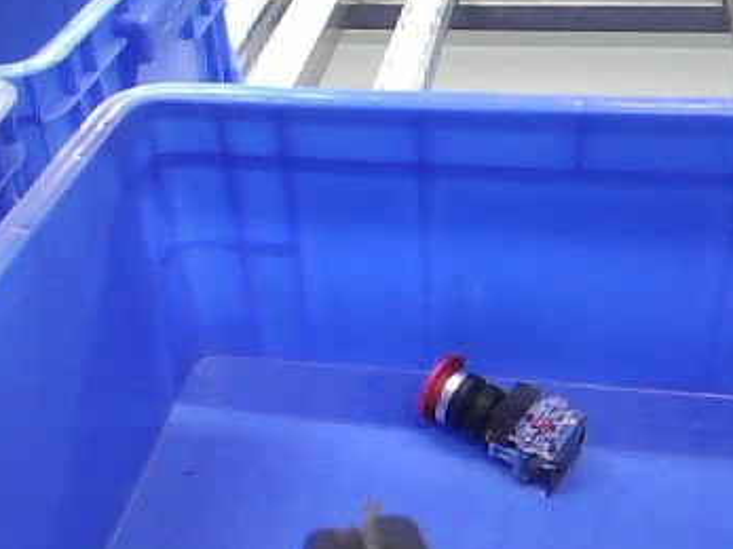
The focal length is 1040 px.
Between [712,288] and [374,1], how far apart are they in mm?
693

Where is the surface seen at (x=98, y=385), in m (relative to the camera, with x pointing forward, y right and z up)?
(0.457, -0.119, -0.049)

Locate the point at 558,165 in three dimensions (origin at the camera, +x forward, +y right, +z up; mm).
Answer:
(462, 84, 48)

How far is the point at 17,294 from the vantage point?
0.389 meters

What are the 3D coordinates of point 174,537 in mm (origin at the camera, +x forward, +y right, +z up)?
(473, -88, -121)

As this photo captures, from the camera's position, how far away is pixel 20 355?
390mm

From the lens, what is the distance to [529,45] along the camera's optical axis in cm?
106.3

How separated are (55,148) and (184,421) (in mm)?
155

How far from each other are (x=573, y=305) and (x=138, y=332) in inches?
8.29

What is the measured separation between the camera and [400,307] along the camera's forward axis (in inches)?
20.74

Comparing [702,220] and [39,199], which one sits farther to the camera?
[702,220]

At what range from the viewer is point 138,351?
498mm

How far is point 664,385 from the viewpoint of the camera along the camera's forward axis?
52.4cm

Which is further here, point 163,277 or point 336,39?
point 336,39

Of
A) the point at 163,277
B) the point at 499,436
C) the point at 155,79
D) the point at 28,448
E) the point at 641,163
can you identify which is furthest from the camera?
the point at 155,79

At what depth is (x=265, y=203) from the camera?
1.650ft

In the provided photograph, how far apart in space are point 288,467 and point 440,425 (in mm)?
79

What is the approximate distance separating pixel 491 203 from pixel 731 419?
0.162 metres

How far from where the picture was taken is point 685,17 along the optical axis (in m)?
1.051

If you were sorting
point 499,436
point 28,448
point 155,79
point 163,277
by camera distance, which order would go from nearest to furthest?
point 28,448
point 499,436
point 163,277
point 155,79

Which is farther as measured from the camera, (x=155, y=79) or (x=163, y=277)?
(x=155, y=79)

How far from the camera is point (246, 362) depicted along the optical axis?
565 millimetres

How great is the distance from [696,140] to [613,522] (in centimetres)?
17.1
